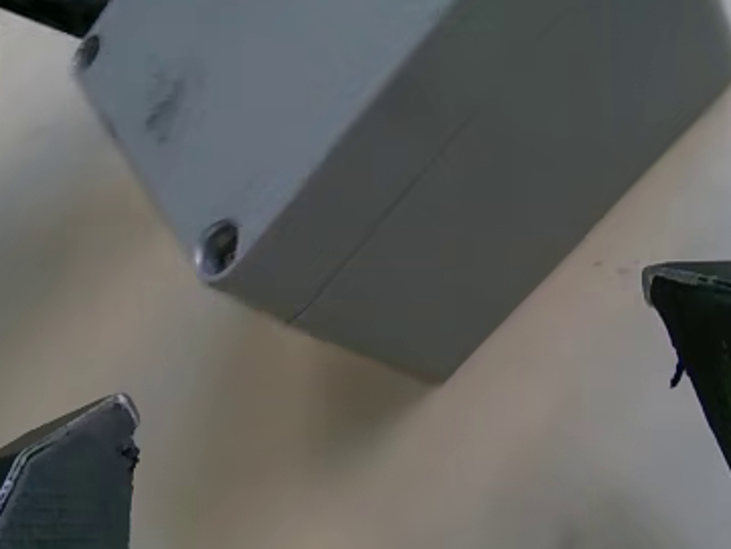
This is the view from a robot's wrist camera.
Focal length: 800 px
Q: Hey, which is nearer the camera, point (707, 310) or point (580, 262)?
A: point (707, 310)
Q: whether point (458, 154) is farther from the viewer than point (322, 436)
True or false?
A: false
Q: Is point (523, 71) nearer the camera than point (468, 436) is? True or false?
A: true
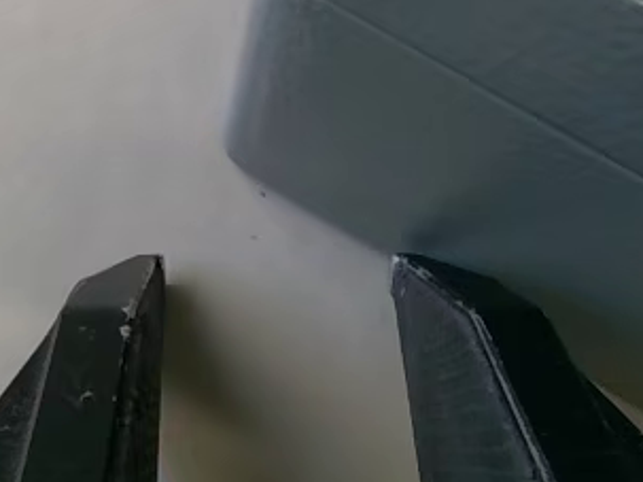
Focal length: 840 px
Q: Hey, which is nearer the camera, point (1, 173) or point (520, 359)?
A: point (520, 359)
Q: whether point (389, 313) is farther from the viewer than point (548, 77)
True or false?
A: true
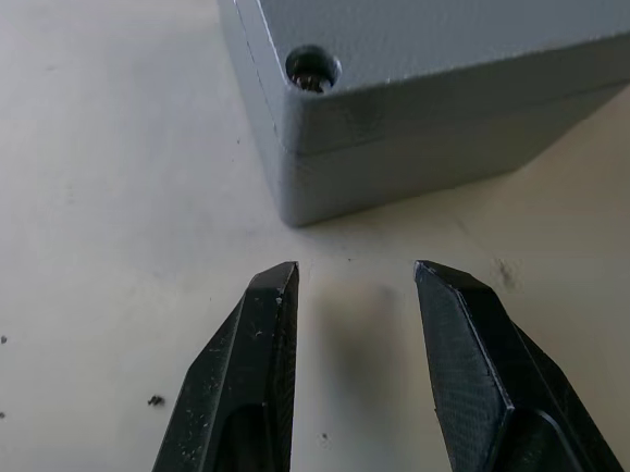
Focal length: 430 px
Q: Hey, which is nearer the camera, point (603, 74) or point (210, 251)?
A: point (603, 74)
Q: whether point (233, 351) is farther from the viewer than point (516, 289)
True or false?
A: false
